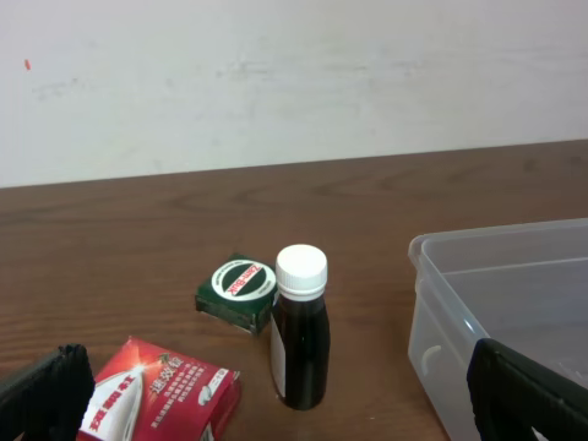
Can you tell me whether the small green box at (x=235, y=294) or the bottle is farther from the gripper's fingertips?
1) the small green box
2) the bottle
1
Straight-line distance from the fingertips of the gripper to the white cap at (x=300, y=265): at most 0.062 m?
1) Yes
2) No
2
